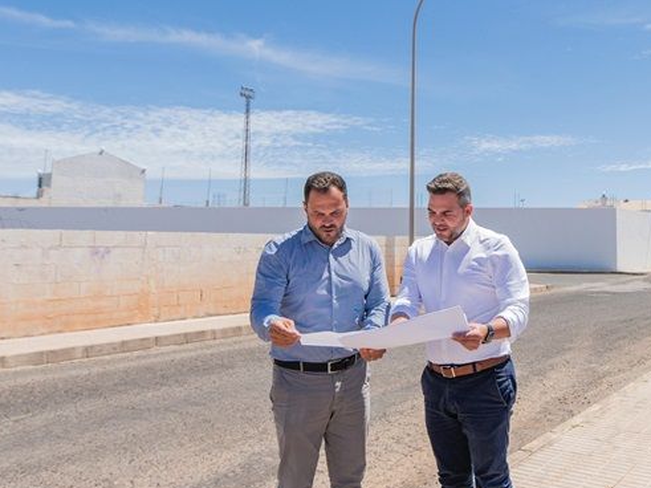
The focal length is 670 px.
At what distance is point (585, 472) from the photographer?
4657mm

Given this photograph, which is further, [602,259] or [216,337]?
[602,259]

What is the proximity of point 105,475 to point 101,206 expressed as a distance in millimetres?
47938

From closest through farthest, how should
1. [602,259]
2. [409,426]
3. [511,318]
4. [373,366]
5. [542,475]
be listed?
[511,318]
[542,475]
[409,426]
[373,366]
[602,259]

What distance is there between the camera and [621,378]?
25.9ft

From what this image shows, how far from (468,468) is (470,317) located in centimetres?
73

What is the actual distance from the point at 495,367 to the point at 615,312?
13688 millimetres

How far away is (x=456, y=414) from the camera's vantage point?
2917 millimetres

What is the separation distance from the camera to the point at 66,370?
10.2 m

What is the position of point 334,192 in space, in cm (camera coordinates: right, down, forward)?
(7, -23, 307)

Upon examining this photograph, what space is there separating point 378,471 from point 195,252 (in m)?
10.2

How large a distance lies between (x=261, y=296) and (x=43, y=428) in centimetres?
491

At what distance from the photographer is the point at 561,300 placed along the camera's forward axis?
60.3 ft

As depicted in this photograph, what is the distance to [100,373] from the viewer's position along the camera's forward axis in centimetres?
991

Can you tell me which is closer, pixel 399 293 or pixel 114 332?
pixel 399 293

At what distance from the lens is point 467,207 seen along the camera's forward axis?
9.88 ft

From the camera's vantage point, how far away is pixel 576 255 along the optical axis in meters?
33.5

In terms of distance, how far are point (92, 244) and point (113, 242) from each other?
1.23 ft

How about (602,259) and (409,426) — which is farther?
(602,259)

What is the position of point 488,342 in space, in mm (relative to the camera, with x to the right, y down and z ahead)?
(701, 421, 2790)

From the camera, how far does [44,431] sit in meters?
7.08

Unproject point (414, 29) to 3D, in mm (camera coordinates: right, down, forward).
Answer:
(2525, -5946, 18191)

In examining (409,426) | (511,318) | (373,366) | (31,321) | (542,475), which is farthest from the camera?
(31,321)
